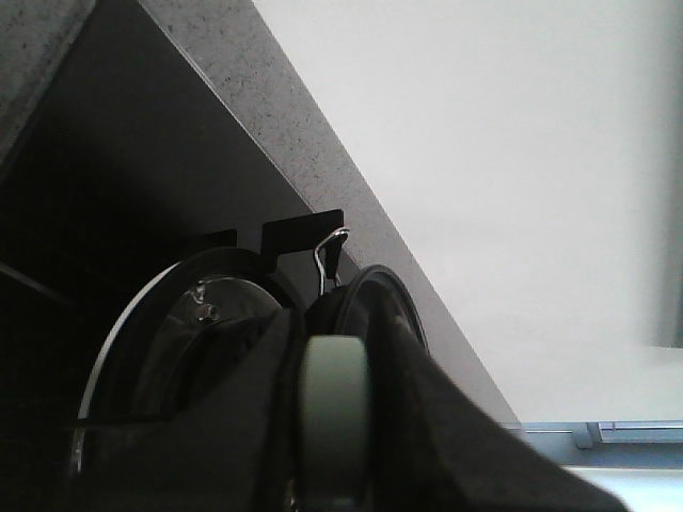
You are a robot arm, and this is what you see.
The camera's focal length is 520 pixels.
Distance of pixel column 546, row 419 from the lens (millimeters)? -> Measured from the camera, pixel column 546, row 419 is 1164 mm away.
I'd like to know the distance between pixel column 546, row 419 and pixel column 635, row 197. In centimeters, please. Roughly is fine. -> The straight-line distance between pixel column 546, row 419 and pixel column 635, row 197 is 82 cm.
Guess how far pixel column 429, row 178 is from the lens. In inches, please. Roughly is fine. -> From the lens, pixel column 429, row 178 is about 20 in away.
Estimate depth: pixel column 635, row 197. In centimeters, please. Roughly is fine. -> Relative to the camera, pixel column 635, row 197 sits at a depth of 49 cm.
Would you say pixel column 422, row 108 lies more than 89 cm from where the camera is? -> no
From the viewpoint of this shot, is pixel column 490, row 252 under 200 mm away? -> no
